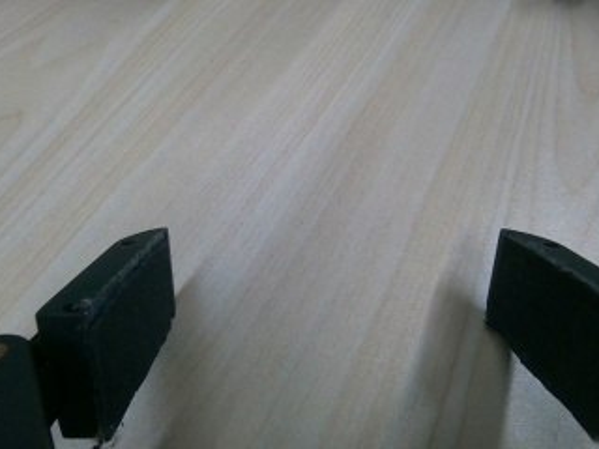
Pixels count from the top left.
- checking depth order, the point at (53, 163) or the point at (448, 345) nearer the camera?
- It's the point at (448, 345).
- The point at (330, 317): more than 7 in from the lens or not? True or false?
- false
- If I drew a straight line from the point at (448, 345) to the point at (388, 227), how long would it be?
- Close to 1.4 in.
